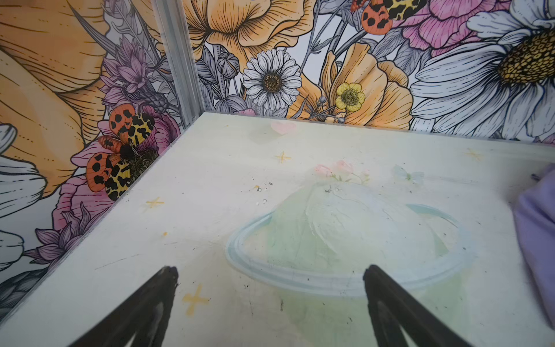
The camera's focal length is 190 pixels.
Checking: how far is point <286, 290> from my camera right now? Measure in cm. ~18.3 cm.
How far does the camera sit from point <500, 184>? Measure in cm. ~28.2 cm.
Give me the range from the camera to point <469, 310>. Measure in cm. ~17.2 cm.
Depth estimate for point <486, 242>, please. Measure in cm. ~21.8 cm.
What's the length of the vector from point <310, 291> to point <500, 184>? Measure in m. ~0.324 m.
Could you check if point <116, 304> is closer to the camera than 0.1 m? Nope.
